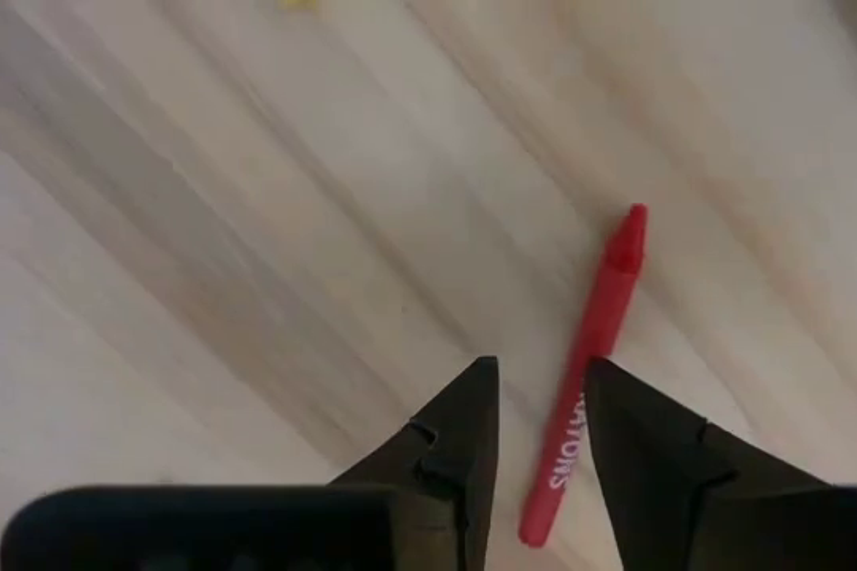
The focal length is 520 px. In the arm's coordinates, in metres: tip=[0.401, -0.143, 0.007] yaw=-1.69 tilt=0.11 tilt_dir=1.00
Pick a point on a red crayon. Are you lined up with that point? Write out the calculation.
Red crayon: at (618, 275)
Going straight down, the gripper lands at: (548, 360)
Offset right in the picture ≈ 0.014 m
Offset up in the picture ≈ 0.022 m
Picture right, in the arm's axes = (cos(yaw), sin(yaw)) = (cos(-1.69), sin(-1.69)) = (-0.119, -0.993)
Picture up, in the arm's axes = (-sin(yaw), cos(yaw)) = (0.993, -0.119)
Move = offset right × picture right + offset up × picture up = 0.014 × (-0.119, -0.993) + 0.022 × (0.993, -0.119) = (0.020, -0.017) m
Target = tip + move = (0.401, -0.143) + (0.020, -0.017) = (0.421, -0.160) m
Distance to move = √(0.020² + (-0.017)²) = 0.026 m
Lined up (within 0.02 m)? 0.026 ≥ 0.02, so no
